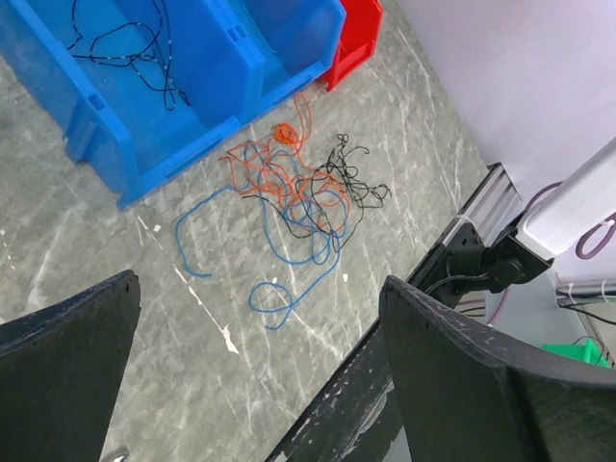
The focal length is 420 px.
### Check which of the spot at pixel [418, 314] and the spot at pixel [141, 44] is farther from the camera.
spot at pixel [141, 44]

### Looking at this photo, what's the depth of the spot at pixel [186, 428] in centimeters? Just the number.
38

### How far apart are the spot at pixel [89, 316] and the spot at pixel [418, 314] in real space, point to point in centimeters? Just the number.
9

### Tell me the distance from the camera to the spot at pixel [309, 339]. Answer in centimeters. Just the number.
48

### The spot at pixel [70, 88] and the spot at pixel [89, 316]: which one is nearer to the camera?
spot at pixel [89, 316]

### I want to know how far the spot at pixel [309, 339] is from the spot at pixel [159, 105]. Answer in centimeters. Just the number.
30

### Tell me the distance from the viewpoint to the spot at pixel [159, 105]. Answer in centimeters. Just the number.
42

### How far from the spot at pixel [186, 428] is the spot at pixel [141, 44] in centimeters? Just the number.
38

